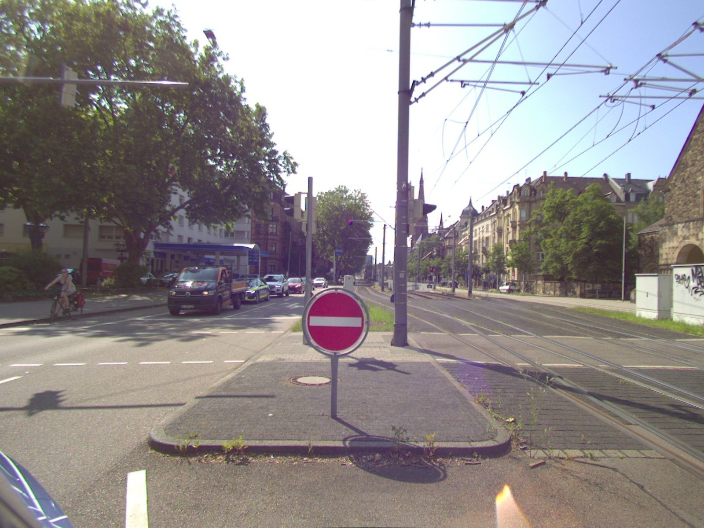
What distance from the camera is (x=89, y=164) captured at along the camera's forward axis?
1045 inches

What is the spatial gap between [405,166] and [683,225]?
3689 centimetres

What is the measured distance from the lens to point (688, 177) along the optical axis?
3917cm

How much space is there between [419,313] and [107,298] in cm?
1842

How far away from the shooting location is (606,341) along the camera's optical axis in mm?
11001

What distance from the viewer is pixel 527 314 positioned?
19.5 meters

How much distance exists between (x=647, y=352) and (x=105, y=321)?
53.6 feet

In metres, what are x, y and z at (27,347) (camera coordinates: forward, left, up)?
(9.50, 6.77, -1.70)

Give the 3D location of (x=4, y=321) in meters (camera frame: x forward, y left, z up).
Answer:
(13.82, 10.55, -1.70)

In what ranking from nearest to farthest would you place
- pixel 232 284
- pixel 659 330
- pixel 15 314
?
pixel 659 330 → pixel 15 314 → pixel 232 284

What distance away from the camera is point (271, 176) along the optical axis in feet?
122

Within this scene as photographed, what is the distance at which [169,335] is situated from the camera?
11.4 meters

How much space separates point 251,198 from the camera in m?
36.7

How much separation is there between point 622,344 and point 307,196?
8143 mm

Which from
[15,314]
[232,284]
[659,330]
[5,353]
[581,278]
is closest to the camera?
[5,353]

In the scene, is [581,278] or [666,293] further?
[581,278]

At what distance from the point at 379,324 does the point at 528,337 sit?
14.4ft

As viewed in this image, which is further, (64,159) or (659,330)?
(64,159)

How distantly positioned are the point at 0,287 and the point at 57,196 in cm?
700

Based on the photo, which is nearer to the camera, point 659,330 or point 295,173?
point 659,330

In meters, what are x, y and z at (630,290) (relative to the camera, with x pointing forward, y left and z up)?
(45.56, -29.68, -2.74)

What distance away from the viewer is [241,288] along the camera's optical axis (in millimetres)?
20821

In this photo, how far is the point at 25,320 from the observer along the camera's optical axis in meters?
14.6
